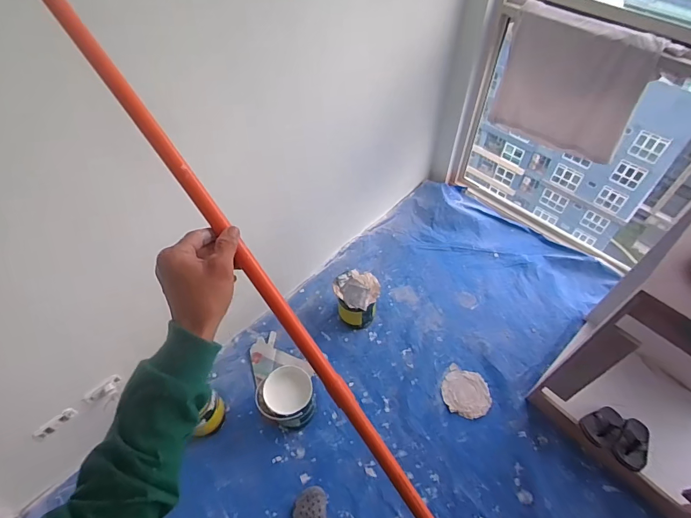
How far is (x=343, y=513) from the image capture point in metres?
1.332

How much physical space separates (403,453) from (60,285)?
4.209 ft

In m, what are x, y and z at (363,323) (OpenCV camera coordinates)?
(0.077, 0.276, 1.709)

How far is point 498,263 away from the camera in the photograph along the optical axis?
1.913 meters

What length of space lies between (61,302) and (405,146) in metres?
1.520

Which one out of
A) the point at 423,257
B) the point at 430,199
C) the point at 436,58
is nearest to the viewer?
the point at 436,58

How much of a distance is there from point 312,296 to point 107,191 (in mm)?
886

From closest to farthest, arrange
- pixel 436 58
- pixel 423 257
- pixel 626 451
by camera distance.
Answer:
pixel 626 451 → pixel 436 58 → pixel 423 257

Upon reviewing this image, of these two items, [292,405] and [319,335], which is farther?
[319,335]

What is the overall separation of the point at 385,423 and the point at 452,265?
81.4 centimetres

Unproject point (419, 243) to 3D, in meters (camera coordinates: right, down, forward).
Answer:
(0.368, -0.076, 1.997)

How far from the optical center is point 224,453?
143.5 centimetres

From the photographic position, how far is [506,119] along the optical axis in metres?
1.766

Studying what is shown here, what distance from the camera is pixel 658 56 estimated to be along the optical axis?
127.2 cm

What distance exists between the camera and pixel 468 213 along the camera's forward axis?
81.01 inches

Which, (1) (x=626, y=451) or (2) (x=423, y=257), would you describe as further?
(2) (x=423, y=257)

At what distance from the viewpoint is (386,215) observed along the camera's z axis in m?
2.060

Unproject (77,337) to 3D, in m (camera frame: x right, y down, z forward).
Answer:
(-0.866, 0.254, 1.295)

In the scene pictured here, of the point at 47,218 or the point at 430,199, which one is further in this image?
the point at 430,199

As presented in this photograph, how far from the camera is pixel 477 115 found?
73.31 inches

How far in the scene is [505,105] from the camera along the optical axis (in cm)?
176.0

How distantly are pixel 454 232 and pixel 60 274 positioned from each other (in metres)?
1.645

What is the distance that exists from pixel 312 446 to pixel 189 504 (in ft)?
1.443
